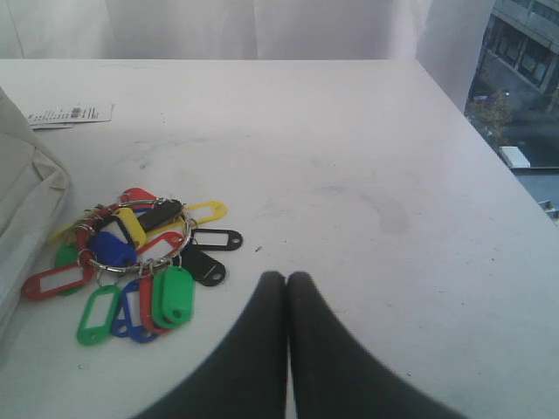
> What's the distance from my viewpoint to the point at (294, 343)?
8.7 centimetres
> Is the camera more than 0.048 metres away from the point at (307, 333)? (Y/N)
Y
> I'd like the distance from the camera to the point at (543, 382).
26.6 centimetres
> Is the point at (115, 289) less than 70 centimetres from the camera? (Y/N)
Y
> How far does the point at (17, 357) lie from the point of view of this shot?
26.8 centimetres
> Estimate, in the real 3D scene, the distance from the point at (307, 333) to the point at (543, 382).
25.7 centimetres
